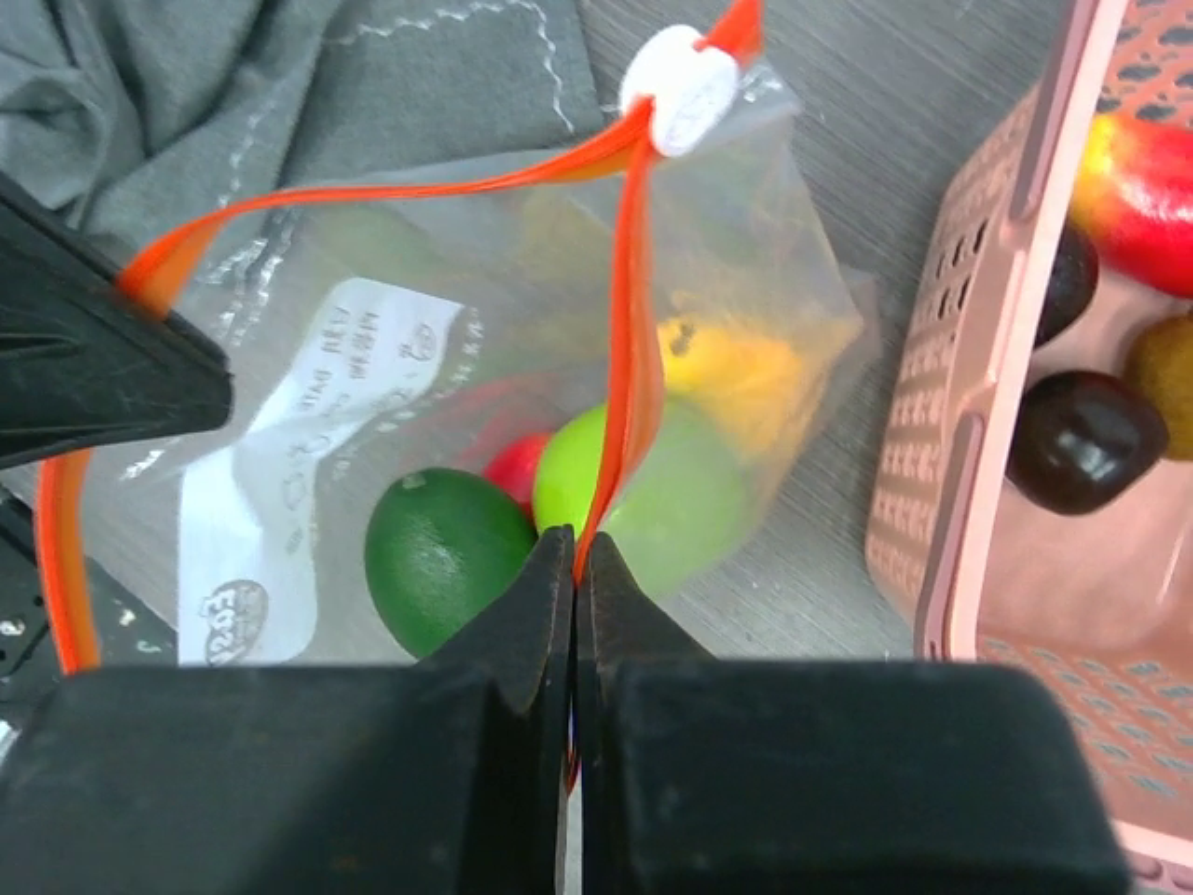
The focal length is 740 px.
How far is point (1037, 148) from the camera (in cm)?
20.8
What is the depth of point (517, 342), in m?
0.387
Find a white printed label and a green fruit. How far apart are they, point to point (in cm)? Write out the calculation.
White printed label: at (230, 536), depth ≈ 39.6 cm
Green fruit: at (450, 541), depth ≈ 25.0 cm
Difference in the image plane ≈ 14.8 cm
Depth difference = 39.6 - 25.0 = 14.6 cm
Total distance = sqrt(difference in the image plane^2 + depth difference^2) = sqrt(14.8^2 + 14.6^2) = 20.8 cm
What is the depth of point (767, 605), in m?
0.383
